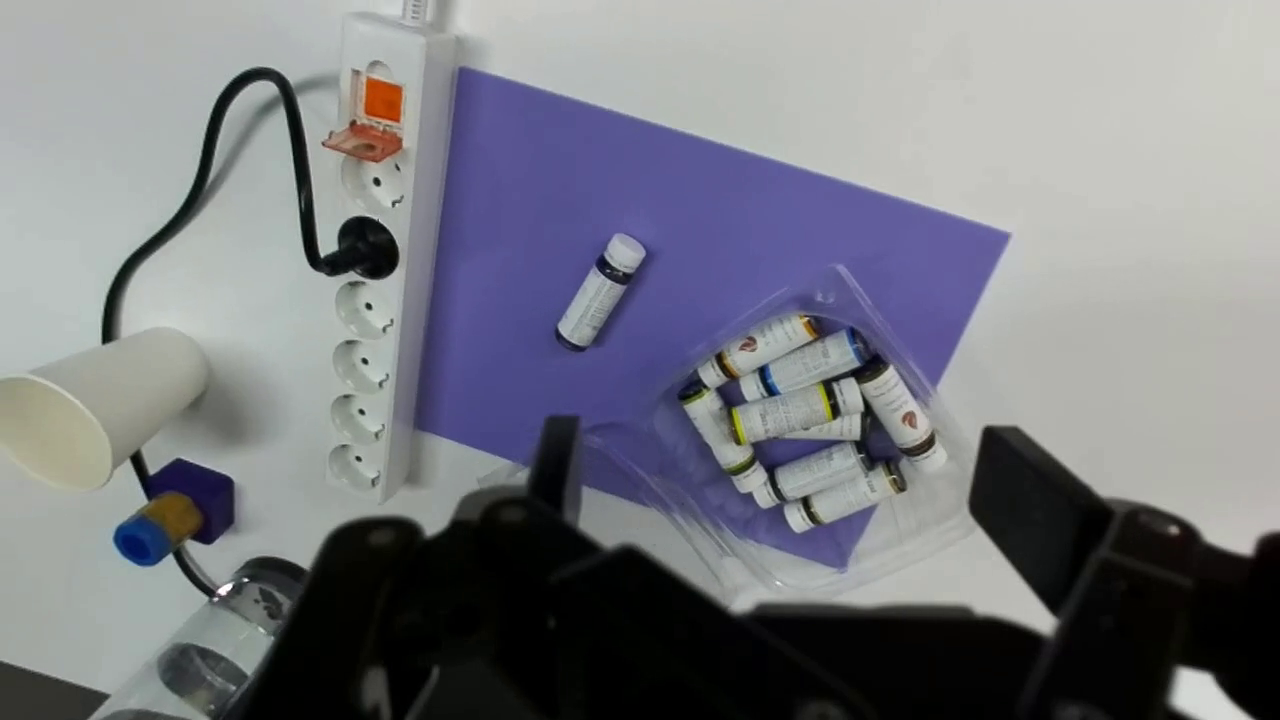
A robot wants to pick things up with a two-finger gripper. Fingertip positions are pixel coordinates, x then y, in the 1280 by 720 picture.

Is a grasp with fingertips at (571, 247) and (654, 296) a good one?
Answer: Yes

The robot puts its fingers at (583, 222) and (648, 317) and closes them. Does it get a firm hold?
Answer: Yes

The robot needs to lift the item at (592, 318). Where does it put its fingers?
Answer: [[573, 269], [633, 308]]

